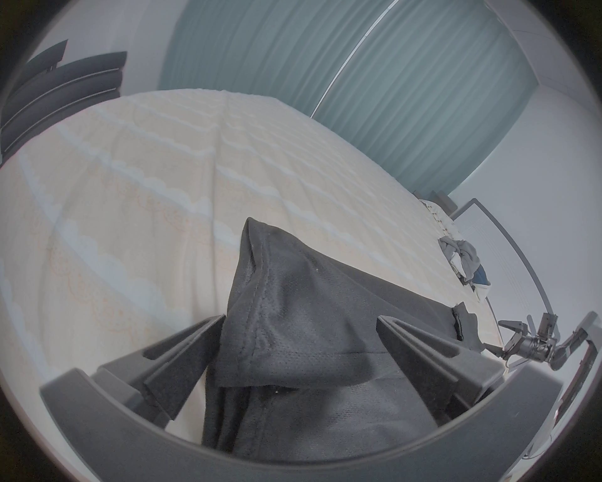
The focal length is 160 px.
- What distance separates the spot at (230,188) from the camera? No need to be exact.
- 149 mm or so.
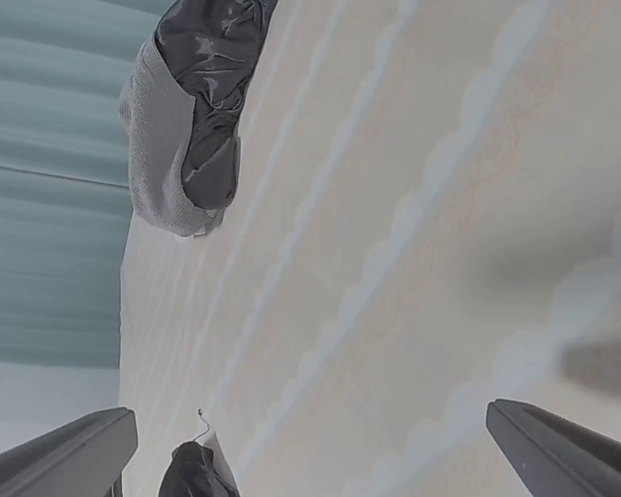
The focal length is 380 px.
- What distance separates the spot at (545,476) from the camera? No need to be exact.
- 65 mm or so.
